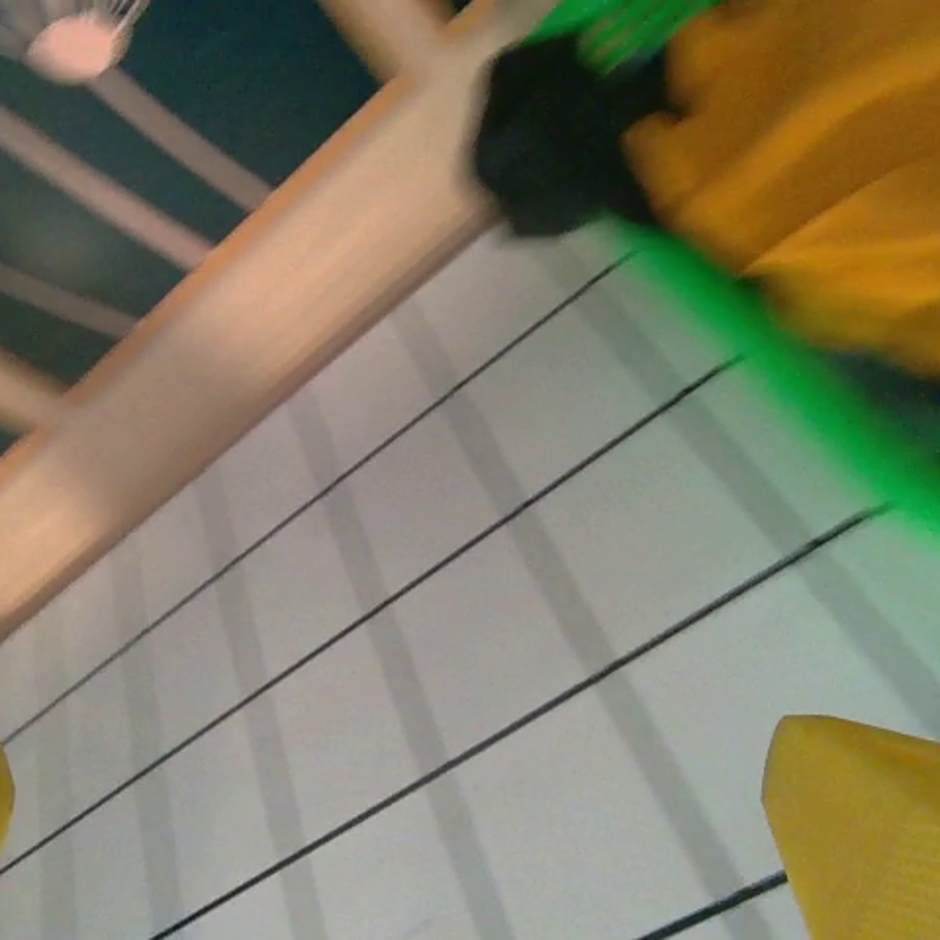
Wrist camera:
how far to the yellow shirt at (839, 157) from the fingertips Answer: Roughly 271 mm.
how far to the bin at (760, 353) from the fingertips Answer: Roughly 236 mm.
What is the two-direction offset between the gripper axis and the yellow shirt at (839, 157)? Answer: Right 157 mm, up 54 mm.
